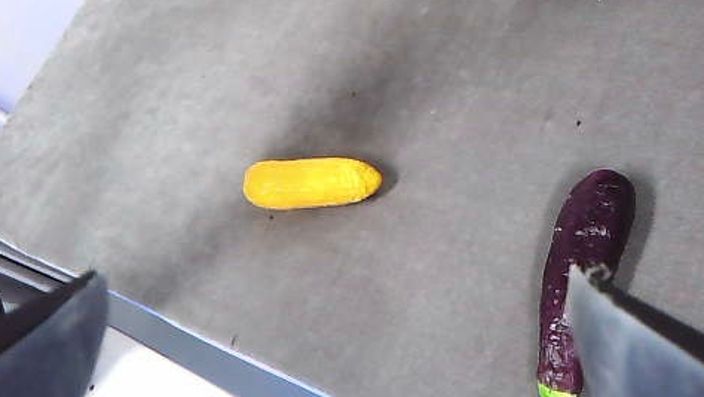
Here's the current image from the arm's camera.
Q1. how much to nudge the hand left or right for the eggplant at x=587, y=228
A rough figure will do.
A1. 15 centimeters to the right

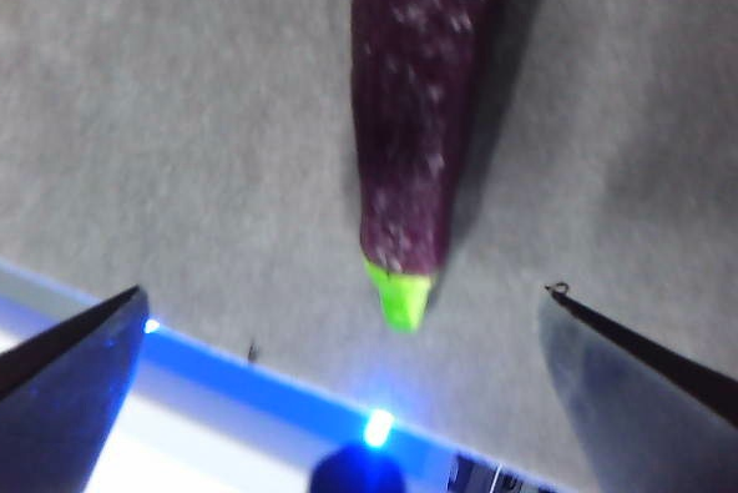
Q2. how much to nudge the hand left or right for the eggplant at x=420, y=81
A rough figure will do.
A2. 2 centimeters to the right

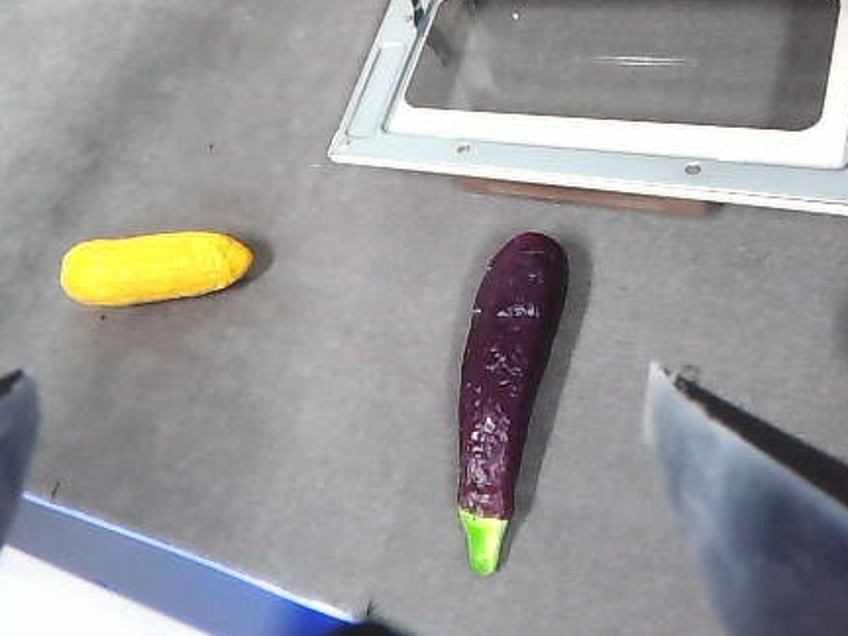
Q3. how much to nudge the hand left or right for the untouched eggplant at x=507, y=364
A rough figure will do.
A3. 8 centimeters to the right

